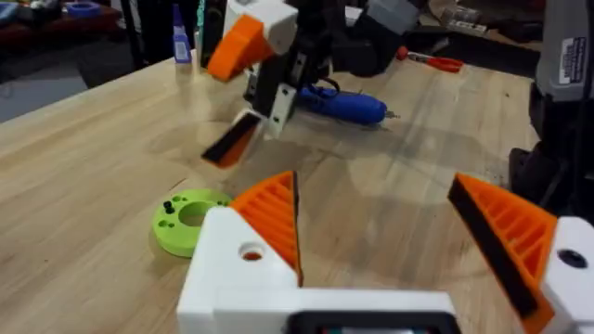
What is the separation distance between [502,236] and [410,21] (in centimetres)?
30.1

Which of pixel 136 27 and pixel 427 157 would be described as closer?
pixel 427 157

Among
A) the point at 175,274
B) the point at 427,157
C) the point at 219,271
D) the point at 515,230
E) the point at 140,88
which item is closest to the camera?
the point at 219,271

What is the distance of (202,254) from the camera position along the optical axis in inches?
4.29

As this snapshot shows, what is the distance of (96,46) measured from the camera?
9.669 ft

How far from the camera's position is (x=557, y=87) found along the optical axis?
346 millimetres

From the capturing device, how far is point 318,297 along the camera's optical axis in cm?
9.0

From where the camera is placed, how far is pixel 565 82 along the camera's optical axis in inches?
13.41

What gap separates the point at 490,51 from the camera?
1.102 meters

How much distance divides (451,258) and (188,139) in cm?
38.9

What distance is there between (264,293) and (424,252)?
0.323 meters

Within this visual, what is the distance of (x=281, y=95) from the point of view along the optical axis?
0.365m

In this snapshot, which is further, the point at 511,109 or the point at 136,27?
the point at 136,27

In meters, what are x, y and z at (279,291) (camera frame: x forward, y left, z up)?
(0.094, 0.004, -0.034)

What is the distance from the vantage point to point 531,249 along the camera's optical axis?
0.117 meters

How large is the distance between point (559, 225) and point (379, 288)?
0.235 meters

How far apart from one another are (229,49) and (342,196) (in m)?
0.243

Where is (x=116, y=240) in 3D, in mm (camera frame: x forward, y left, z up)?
(357, 188, -74)

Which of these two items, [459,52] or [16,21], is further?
[16,21]

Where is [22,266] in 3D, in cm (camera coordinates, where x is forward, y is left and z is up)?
(32.4, 26.1, -9.3)

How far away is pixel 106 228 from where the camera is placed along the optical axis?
36.8 centimetres

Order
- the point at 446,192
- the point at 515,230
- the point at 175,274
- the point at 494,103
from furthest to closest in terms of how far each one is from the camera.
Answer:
the point at 494,103
the point at 446,192
the point at 175,274
the point at 515,230

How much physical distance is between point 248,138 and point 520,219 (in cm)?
28.5
